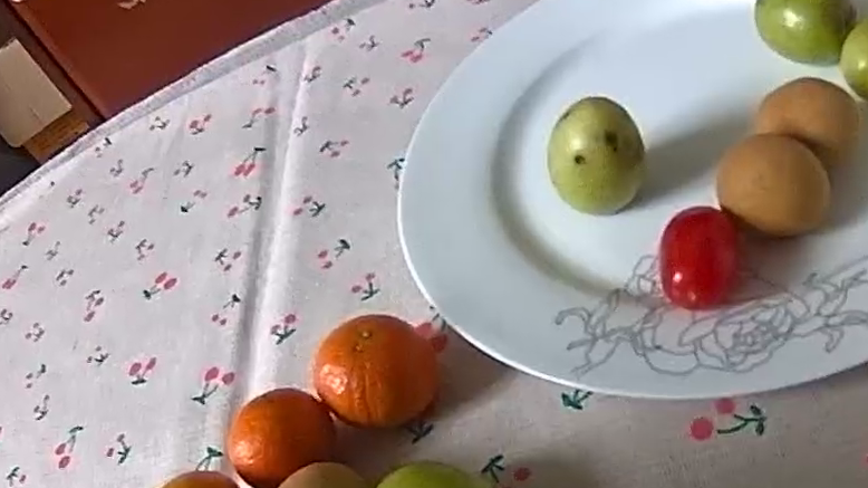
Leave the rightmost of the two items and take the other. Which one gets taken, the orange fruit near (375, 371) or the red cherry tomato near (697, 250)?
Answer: the orange fruit
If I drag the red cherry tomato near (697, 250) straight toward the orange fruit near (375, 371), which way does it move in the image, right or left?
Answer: left
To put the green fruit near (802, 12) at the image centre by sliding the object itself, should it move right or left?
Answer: left
